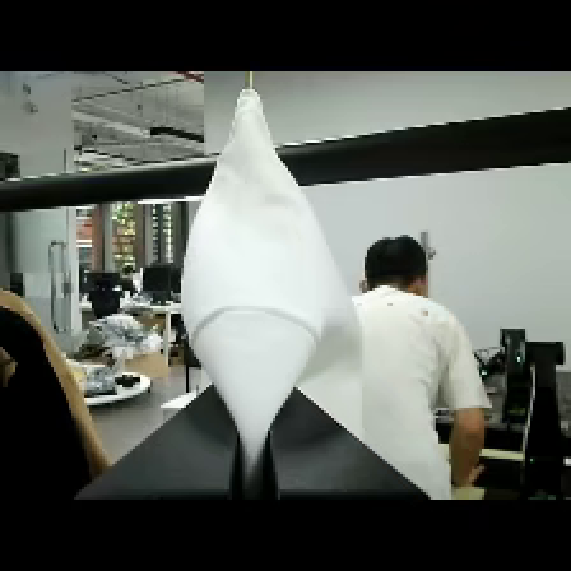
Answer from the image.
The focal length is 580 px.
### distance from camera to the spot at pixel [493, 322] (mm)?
Estimated at 4019 mm.

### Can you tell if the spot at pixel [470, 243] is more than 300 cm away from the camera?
Yep

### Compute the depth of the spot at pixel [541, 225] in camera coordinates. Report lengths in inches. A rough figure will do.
Roughly 152 in from the viewpoint.

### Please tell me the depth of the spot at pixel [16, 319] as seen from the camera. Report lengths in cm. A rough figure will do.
It's 87 cm away.

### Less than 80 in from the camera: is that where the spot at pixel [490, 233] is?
Nope

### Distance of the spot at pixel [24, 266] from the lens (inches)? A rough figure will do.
189 in, roughly.

